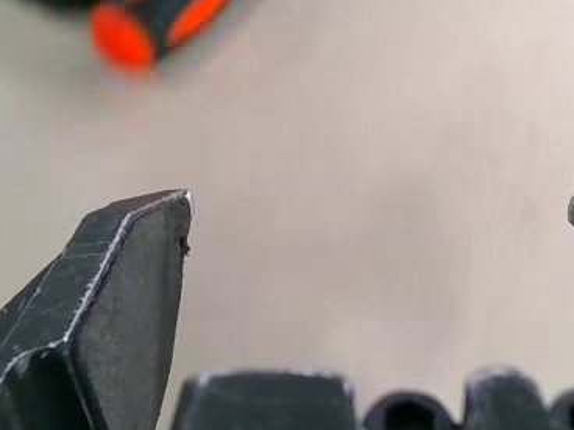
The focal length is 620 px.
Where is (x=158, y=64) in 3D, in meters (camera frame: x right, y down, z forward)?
(-0.043, -0.051, 0.208)

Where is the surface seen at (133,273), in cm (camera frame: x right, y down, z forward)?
(-1.8, 0.7, 7.6)

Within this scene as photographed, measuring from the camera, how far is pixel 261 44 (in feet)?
0.69

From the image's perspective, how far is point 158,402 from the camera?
0.269ft

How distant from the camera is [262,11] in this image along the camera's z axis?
0.716 ft

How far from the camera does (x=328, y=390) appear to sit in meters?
0.06

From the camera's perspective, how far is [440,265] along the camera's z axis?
16.0 cm

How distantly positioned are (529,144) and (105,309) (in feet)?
0.49

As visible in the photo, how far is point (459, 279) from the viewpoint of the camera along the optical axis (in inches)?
6.20

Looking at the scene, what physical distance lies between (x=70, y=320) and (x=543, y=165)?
15.1 cm

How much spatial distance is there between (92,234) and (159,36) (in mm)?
126

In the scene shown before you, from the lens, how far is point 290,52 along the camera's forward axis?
0.21 metres

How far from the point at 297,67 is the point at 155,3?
4.8 centimetres

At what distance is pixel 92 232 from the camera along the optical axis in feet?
0.26

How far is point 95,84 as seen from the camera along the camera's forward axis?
0.675ft

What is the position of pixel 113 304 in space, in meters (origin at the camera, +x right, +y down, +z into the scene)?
(-0.019, 0.010, 0.070)
